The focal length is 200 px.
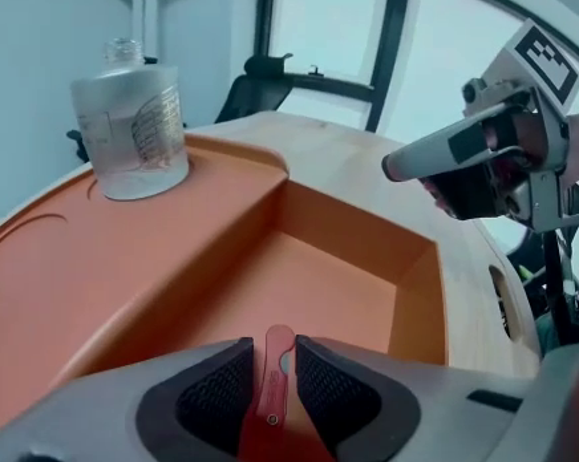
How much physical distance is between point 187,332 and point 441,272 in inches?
6.48

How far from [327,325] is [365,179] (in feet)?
0.981

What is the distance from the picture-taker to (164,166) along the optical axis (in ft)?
0.336

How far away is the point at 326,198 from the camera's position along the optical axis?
151 millimetres

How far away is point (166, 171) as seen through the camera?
10.5 centimetres

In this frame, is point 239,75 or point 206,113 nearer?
point 239,75

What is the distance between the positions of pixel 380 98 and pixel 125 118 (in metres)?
1.399

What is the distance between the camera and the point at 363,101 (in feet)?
3.830

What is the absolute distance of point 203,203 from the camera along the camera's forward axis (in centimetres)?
10.7

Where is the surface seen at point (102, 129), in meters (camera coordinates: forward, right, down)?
(0.071, -0.093, -0.053)

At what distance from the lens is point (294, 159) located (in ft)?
1.224

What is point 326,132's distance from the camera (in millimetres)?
618

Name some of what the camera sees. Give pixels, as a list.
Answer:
- shelf [52,286]

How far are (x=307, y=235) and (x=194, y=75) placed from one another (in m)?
1.698

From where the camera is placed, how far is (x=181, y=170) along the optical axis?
119mm

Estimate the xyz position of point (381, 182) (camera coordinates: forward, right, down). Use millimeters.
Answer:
(366, 176, -92)

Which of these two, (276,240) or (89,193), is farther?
(276,240)

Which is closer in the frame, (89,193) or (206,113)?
(89,193)
